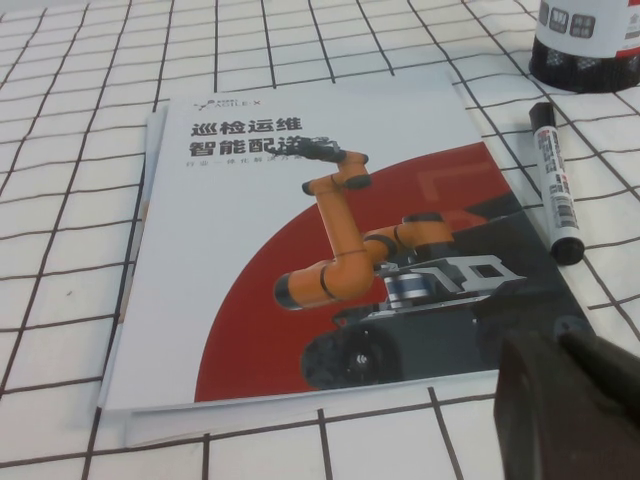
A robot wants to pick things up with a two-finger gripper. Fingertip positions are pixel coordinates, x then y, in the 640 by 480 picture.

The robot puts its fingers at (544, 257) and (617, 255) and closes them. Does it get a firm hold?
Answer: No

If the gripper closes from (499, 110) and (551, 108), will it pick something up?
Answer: No

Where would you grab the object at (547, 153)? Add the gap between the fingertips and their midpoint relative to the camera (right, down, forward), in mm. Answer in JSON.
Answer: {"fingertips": [[518, 174], [583, 176]], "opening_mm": 36, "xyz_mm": [138, -43, 356]}

